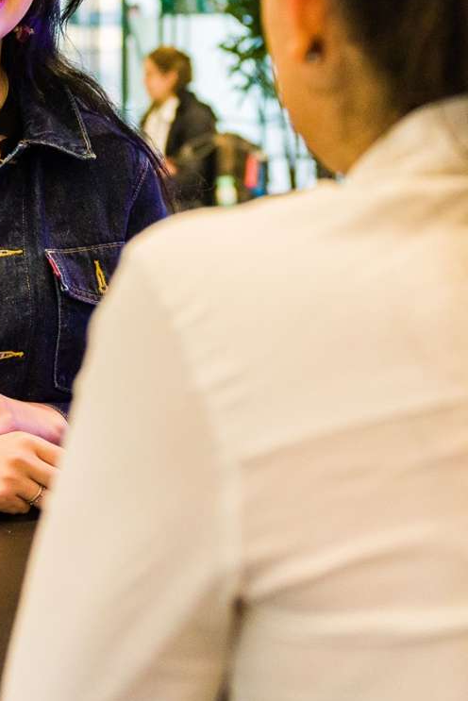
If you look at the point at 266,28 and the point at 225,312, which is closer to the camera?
the point at 225,312

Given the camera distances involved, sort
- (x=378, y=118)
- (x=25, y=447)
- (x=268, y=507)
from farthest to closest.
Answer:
(x=25, y=447), (x=378, y=118), (x=268, y=507)

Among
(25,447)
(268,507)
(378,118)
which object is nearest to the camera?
(268,507)

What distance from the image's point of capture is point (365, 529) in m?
0.63

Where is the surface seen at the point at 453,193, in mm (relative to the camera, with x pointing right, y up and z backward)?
(90, 64, -670)

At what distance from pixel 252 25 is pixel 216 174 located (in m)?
1.03

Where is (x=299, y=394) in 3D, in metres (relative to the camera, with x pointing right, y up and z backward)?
(0.03, -0.02, -0.62)

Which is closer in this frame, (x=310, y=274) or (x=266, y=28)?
(x=310, y=274)

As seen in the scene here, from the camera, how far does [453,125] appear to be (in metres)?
0.68

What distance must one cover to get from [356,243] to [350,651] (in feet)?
0.52

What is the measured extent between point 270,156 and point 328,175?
1713 mm

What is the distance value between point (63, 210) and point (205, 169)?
551cm

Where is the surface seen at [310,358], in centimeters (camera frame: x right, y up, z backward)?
(3, 0, -63)

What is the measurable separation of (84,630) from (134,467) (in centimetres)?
7

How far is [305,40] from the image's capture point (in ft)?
2.40

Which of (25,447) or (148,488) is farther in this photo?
(25,447)

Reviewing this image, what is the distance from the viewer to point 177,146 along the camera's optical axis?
737 cm

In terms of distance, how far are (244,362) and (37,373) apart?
1228 millimetres

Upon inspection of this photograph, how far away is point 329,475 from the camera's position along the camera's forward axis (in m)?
0.63

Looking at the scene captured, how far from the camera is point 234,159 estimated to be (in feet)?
23.8

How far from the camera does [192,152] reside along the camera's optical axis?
728 cm

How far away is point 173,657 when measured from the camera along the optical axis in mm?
643

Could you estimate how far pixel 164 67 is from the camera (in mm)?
7598
